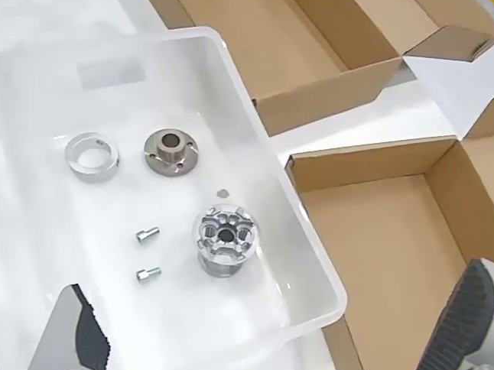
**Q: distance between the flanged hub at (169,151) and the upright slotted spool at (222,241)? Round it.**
It's about 13 centimetres.

